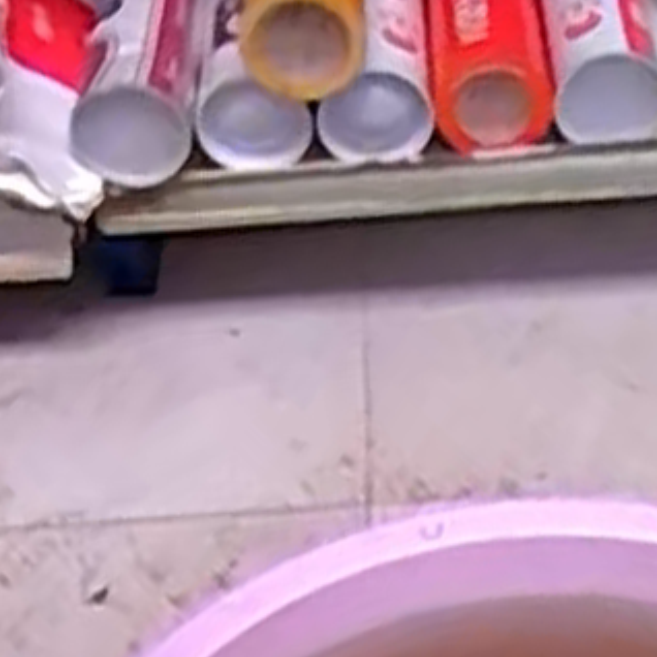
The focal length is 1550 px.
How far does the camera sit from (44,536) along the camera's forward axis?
2.761 feet

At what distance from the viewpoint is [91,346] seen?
959mm

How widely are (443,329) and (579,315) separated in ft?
0.291

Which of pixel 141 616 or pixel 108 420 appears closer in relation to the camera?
pixel 141 616

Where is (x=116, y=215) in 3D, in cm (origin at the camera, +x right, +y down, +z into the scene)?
(-11.6, -6.1, 87.4)

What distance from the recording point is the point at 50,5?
953 mm

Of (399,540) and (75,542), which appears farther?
(75,542)

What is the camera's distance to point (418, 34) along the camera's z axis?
887 millimetres

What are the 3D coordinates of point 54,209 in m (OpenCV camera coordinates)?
(-0.147, -0.063, 0.860)

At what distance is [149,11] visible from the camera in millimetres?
870

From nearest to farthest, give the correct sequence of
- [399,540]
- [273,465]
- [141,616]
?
[399,540], [141,616], [273,465]

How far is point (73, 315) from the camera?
38.33 inches

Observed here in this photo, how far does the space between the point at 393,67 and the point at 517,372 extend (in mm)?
191

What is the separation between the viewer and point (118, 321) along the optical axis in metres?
0.968

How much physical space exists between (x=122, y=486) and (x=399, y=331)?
0.198m

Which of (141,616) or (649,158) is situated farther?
(649,158)

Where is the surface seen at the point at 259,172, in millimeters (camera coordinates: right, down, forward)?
(-38, -85, 876)

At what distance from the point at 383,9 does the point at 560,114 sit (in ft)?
0.396

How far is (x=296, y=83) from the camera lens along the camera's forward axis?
82.6 cm

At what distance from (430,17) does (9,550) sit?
1.231 feet

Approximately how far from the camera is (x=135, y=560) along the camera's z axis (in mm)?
819

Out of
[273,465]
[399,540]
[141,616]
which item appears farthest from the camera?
[273,465]

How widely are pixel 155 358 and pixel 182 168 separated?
5.28 inches
